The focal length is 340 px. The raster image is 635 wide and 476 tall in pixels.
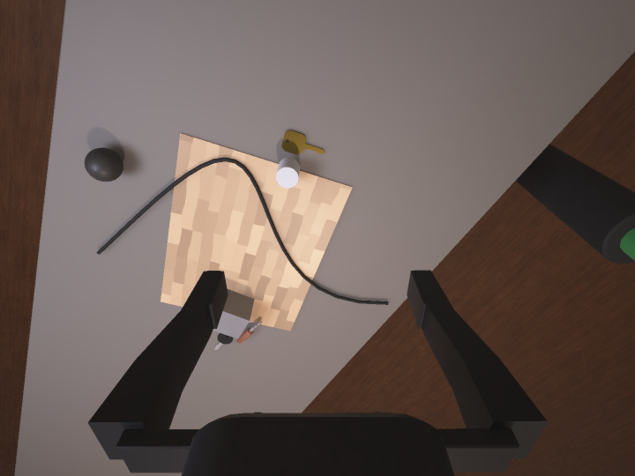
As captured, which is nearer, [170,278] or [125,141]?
[125,141]

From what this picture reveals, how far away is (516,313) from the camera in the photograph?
4.864 ft

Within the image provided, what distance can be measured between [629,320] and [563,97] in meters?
1.649

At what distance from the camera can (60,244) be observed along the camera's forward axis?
49.7 cm

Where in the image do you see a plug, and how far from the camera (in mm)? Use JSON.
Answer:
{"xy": [248, 332], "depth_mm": 582}

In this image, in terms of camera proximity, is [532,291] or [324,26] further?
[532,291]

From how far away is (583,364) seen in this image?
5.505ft

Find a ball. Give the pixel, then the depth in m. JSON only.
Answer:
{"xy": [103, 164], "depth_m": 0.392}

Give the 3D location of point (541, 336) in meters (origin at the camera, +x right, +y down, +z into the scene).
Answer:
(1.022, 0.448, 1.564)

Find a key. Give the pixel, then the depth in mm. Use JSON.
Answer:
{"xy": [297, 143], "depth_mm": 413}

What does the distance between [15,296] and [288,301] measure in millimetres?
1488

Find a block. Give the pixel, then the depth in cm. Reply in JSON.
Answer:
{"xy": [235, 315], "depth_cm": 51.0}

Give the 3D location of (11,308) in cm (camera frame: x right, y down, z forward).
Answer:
(-130.1, 29.8, 145.8)

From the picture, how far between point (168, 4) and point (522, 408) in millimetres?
423

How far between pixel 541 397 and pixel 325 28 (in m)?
2.182

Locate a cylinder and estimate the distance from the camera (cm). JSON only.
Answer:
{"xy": [287, 173], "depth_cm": 40.1}

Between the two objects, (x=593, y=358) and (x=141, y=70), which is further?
(x=593, y=358)

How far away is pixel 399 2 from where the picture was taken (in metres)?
0.338

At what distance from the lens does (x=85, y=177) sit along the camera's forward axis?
1.443 ft

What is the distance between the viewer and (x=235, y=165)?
0.429 m

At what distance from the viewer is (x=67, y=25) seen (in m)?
0.348

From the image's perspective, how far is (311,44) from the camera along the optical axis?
1.175ft
